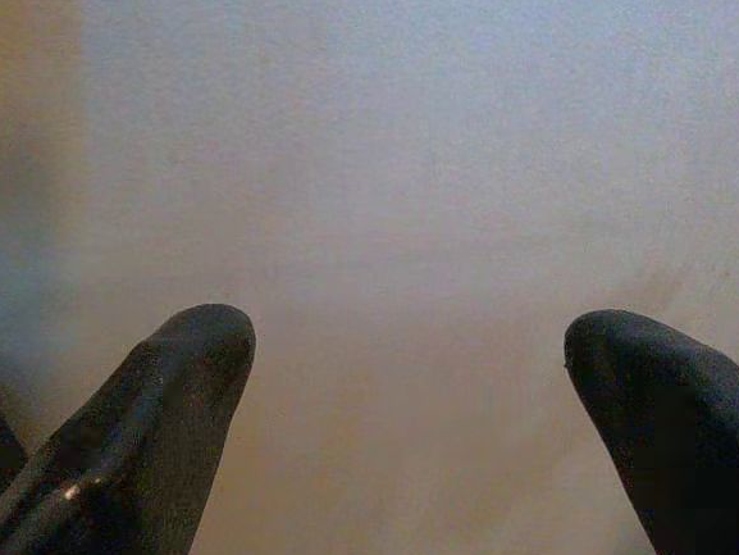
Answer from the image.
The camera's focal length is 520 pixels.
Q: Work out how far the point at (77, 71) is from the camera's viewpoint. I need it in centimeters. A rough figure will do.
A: 22 cm
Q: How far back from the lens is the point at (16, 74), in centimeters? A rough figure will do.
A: 22 cm
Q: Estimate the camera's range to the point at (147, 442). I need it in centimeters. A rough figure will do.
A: 6 cm
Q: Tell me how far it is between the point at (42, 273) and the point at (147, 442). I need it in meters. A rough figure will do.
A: 0.26 m
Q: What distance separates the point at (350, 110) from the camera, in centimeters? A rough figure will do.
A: 26 cm
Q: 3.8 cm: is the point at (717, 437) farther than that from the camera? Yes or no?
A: Yes
